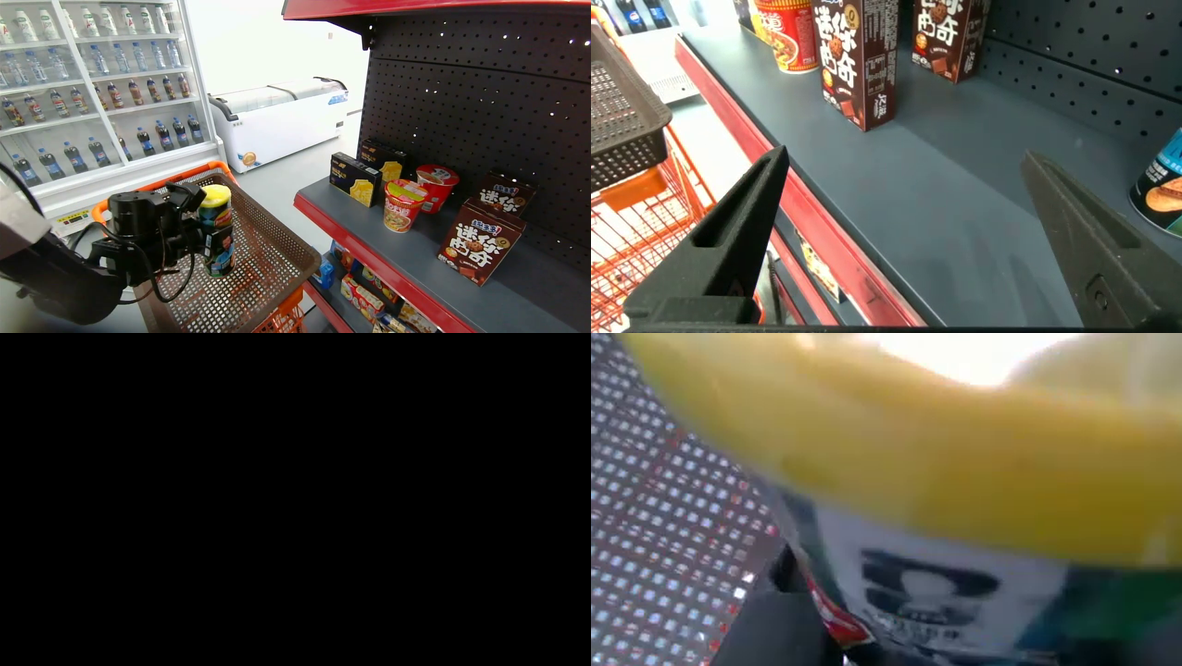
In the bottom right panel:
* **sensor-to-spot at pixel x=616, y=447 distance:** 330 mm
* **direct distance the spot at pixel x=605, y=632–the spot at pixel x=599, y=563:** 46 mm
* **the spot at pixel x=594, y=466 distance to camera:** 327 mm
* **the spot at pixel x=605, y=632 z-depth:** 299 mm
* **the spot at pixel x=604, y=591 depth value:** 306 mm
* **the spot at pixel x=593, y=650 camera depth:** 296 mm
